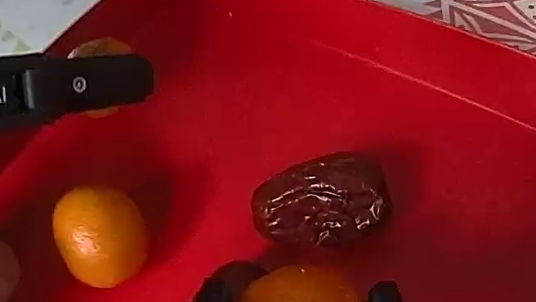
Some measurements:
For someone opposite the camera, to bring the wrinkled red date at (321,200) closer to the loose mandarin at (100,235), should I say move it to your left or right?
right

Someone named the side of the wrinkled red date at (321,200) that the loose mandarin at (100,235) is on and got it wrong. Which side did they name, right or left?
right

